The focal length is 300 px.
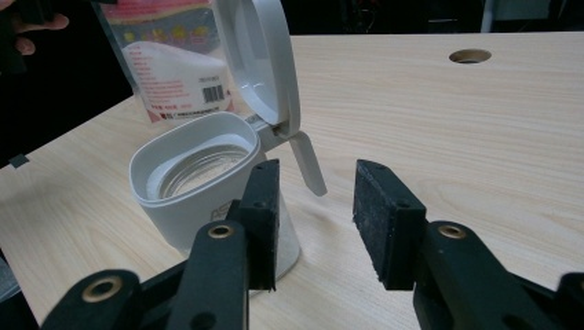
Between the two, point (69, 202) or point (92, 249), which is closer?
point (92, 249)

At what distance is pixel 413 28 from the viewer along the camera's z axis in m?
1.730

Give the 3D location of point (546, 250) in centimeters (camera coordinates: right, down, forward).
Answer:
(15.9, 5.4, 18.6)

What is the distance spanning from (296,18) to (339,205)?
1.540 m

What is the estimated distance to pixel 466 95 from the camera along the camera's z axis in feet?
1.093

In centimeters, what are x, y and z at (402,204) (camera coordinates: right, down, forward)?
(2.8, 1.0, 7.5)

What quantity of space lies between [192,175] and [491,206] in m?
0.216

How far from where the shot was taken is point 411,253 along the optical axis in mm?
76

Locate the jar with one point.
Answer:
(200, 186)

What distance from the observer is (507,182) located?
0.231 metres

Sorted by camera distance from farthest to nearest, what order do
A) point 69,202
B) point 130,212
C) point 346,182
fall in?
point 69,202 → point 130,212 → point 346,182

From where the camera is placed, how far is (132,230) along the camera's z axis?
0.290 m

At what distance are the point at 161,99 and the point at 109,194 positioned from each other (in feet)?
0.421

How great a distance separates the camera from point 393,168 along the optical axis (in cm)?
27.1

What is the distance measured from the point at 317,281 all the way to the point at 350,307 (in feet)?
0.092

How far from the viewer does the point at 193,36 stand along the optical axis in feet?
1.115

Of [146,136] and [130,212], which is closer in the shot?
[130,212]

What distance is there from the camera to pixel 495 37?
42.8 cm
